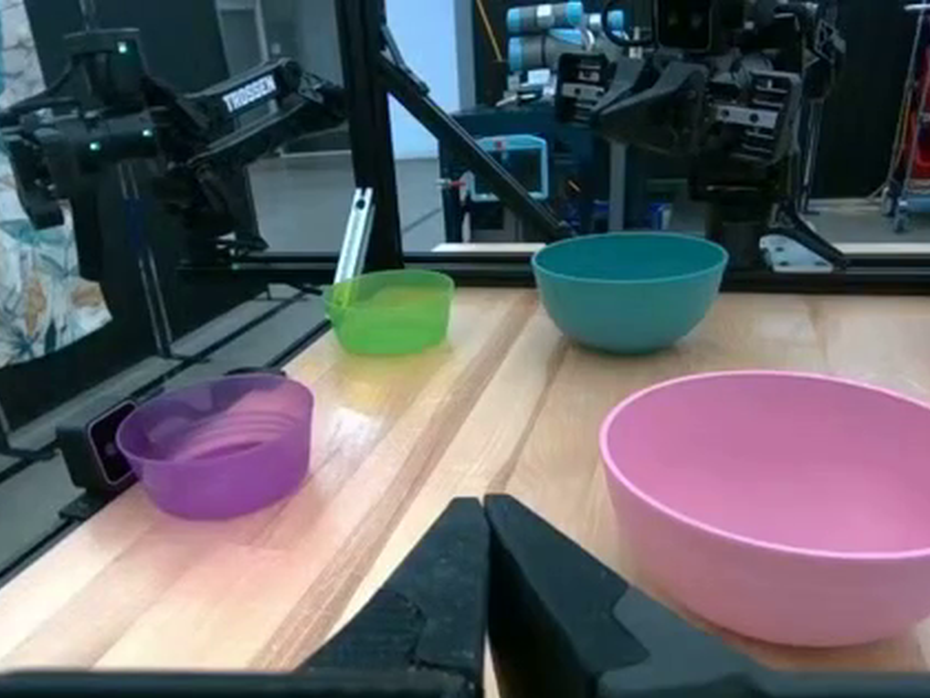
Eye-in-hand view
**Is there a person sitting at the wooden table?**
No, nobody is there

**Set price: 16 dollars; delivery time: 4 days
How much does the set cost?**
The set costs 16 dollars.

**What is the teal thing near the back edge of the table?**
A bowl

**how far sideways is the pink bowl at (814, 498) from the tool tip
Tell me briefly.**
About 7.3 inches to the right, I think.

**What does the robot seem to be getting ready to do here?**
Handling or sorting bowls

